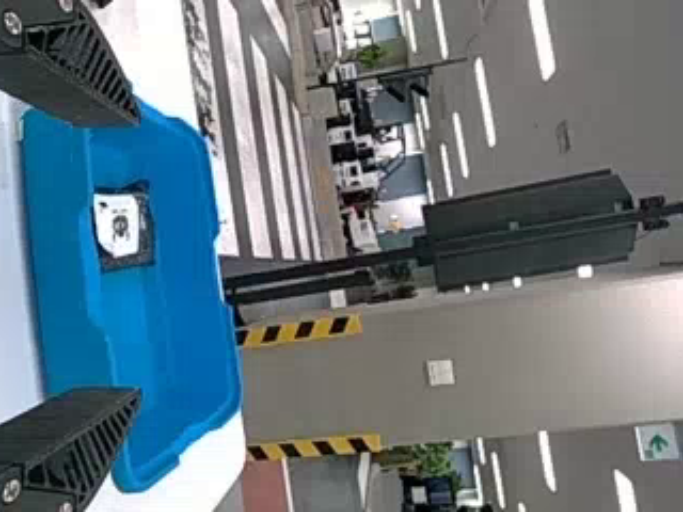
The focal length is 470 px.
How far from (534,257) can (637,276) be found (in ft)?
3.358

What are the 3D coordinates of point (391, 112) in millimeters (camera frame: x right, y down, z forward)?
(850, -2494, 8064)

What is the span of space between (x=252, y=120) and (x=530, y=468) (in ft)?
17.421

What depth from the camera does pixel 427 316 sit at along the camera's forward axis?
96.95 inches

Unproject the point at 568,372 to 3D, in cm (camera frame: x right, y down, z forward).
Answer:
(112.7, 58.1, 238.2)

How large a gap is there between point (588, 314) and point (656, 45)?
1.804 meters

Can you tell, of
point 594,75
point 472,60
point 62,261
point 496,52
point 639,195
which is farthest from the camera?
point 472,60

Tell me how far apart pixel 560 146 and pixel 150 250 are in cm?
464.9

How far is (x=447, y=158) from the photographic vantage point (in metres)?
7.903

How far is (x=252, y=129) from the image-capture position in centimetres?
406.4

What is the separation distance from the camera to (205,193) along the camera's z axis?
1.760ft

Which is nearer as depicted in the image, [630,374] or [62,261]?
[62,261]

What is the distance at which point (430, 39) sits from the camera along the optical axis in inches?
309.94

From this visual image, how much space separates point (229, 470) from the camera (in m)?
0.654

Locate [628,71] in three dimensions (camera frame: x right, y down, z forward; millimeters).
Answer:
(1916, -1240, 3211)

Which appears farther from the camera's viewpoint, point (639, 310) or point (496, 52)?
point (496, 52)

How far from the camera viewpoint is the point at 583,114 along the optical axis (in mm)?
3902

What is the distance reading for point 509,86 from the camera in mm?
5541

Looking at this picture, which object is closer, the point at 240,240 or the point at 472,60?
the point at 240,240

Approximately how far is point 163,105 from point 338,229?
278.53 inches

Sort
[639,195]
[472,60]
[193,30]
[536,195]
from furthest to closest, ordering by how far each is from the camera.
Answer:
[472,60]
[639,195]
[193,30]
[536,195]

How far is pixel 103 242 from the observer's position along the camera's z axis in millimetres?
377

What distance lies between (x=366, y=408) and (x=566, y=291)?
1.189 metres
